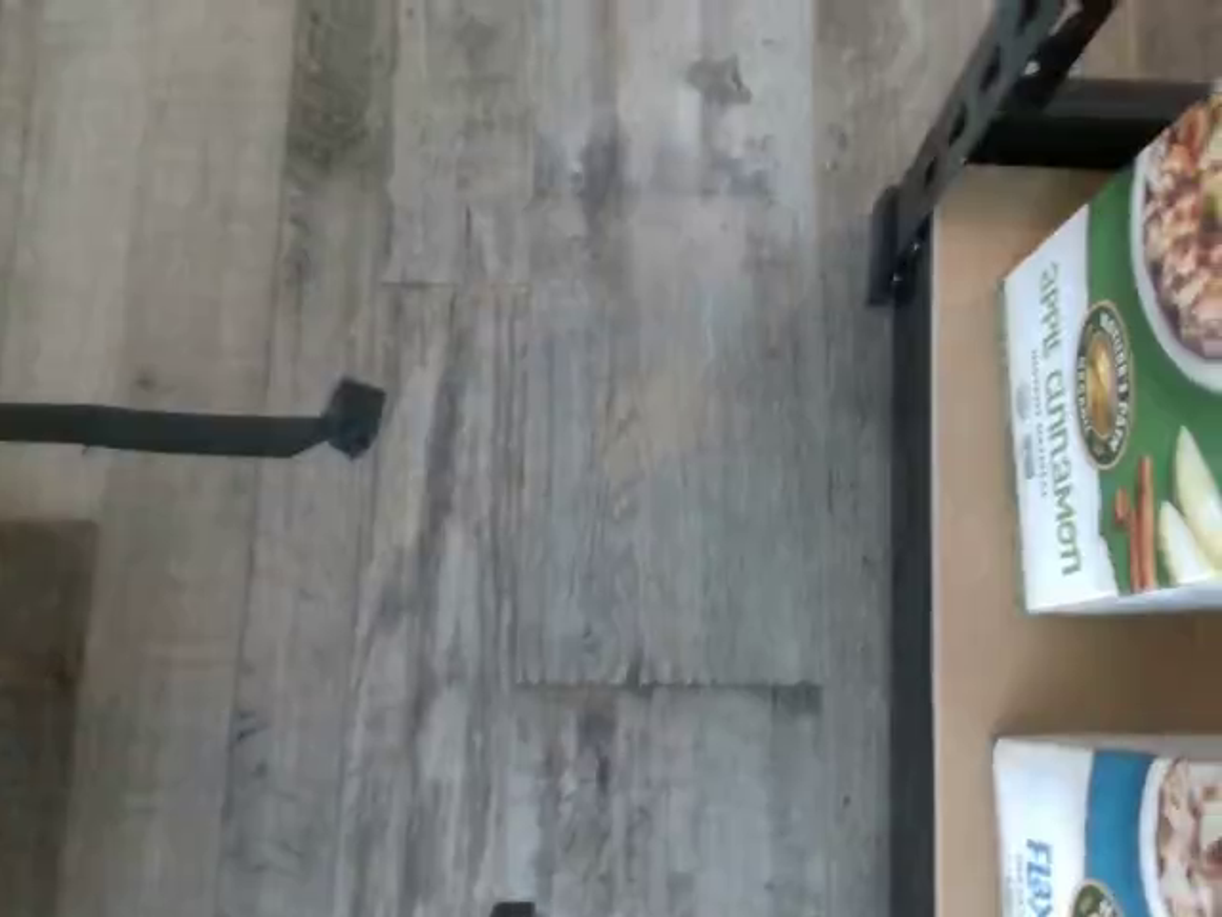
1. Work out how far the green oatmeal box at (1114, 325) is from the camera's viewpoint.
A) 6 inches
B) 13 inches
B
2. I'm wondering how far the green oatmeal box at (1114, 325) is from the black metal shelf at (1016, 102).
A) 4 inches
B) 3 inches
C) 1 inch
A
